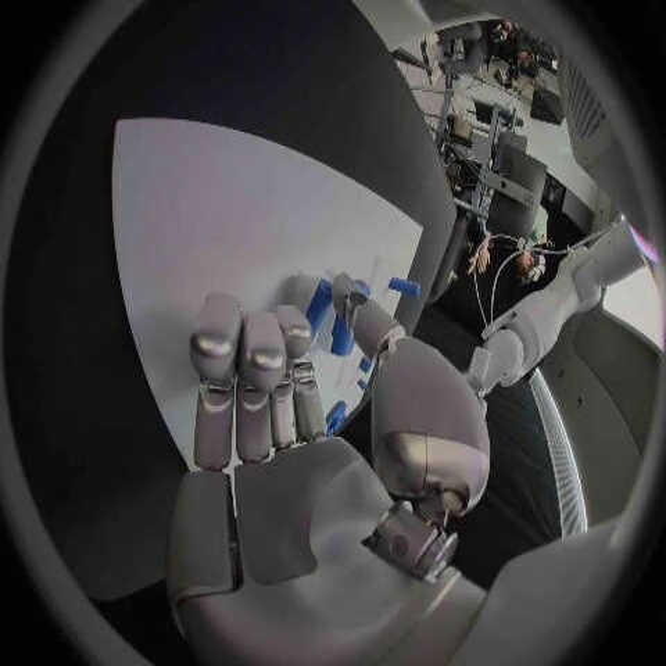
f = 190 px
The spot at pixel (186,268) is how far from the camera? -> 76 mm
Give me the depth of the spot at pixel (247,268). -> 104 mm
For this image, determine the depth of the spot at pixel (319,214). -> 125 mm
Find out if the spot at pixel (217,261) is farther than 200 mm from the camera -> no
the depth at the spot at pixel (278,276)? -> 123 mm
